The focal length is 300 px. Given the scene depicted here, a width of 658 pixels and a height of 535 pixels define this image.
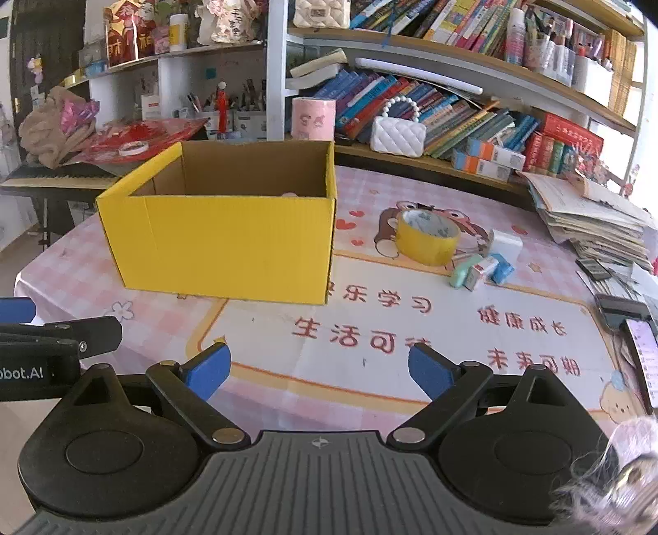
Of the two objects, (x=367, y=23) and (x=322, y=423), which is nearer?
(x=322, y=423)

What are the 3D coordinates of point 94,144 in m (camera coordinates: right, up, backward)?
(-0.652, 0.377, -0.668)

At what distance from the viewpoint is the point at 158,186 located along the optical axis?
1.184 ft

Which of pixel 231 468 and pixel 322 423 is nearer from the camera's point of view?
pixel 231 468

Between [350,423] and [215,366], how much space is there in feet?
0.489

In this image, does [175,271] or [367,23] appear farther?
[367,23]

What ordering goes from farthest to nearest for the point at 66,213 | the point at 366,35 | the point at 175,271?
the point at 66,213, the point at 366,35, the point at 175,271

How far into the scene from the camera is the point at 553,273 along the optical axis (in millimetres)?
396

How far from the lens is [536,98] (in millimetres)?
607

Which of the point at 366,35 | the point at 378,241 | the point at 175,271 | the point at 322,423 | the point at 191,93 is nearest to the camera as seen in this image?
the point at 322,423

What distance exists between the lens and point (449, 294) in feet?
1.116

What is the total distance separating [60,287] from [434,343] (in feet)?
1.504

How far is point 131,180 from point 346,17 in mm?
563

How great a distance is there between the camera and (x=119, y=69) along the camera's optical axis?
71.0 cm

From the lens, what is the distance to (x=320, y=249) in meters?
0.273

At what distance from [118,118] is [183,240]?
1134mm

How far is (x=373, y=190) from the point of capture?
1.885 ft

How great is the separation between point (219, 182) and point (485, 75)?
73.1 cm

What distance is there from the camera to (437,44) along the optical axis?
0.479m

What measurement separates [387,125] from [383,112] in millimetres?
36

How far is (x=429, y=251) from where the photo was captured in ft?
1.233

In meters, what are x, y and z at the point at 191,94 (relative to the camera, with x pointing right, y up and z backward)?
(-0.403, 0.570, -0.803)

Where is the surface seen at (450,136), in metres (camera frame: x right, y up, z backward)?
(0.322, 0.329, -0.640)
